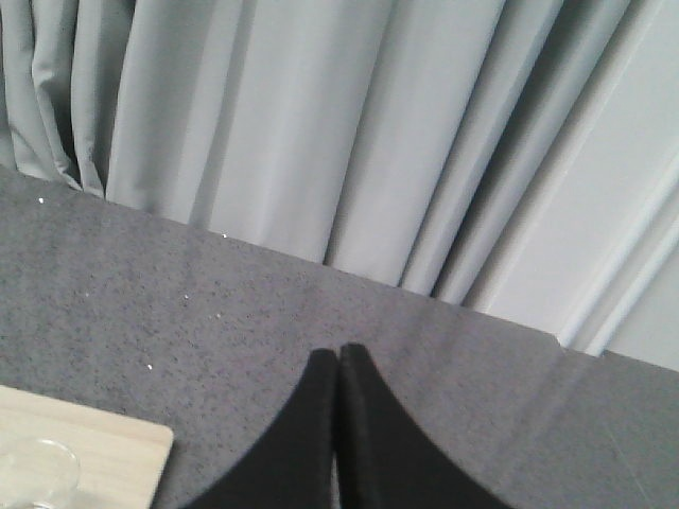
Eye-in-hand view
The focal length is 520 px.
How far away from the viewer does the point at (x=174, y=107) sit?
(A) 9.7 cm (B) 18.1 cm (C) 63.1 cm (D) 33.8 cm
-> (C) 63.1 cm
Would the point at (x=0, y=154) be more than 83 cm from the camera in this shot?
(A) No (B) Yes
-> (A) No
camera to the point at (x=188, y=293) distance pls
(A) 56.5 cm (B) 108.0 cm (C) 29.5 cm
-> (A) 56.5 cm
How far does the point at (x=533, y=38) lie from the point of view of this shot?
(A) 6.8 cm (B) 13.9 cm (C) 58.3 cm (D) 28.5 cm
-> (C) 58.3 cm
